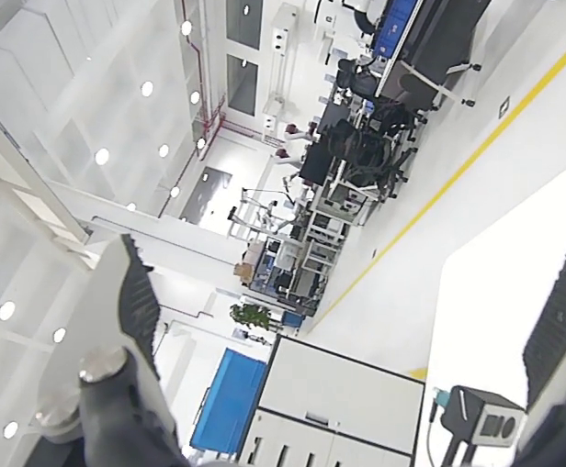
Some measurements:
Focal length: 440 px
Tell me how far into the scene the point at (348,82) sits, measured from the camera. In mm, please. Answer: about 4679 mm
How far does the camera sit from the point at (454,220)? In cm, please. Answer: about 286.8 cm
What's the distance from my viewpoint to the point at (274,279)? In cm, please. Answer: about 617.2 cm
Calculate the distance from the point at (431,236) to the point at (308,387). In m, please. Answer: about 1.612 m
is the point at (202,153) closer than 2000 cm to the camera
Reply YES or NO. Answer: YES
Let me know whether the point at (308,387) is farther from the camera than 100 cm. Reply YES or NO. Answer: YES
